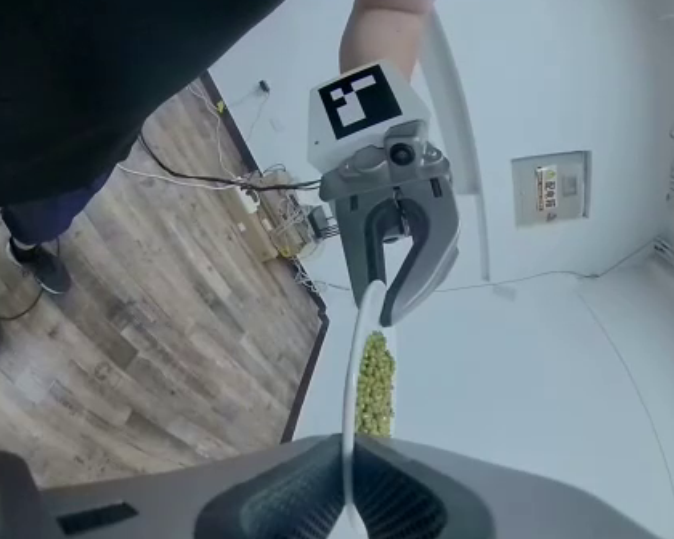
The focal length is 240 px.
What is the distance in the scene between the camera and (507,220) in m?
1.408

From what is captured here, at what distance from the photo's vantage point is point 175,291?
1.049 metres

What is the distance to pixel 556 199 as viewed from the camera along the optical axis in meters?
1.247

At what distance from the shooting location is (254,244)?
1632mm

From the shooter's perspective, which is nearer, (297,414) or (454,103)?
(454,103)

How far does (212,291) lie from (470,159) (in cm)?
167.8

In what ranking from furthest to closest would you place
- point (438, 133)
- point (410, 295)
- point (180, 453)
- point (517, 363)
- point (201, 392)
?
point (438, 133) → point (517, 363) → point (201, 392) → point (180, 453) → point (410, 295)

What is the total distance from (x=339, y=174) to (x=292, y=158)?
65.30 inches

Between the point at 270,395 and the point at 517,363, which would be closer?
the point at 517,363

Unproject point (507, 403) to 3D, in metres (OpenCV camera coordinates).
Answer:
(0.922, 0.684, 0.988)

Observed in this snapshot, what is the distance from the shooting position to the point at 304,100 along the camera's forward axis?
1.480 m

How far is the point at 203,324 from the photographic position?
3.723 feet

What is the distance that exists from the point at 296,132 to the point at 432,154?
1.681 m

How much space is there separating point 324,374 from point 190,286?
1137mm

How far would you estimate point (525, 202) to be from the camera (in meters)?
1.323

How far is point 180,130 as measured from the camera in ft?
4.165

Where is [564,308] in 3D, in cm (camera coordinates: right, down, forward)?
(153.9, 19.7, 125.0)
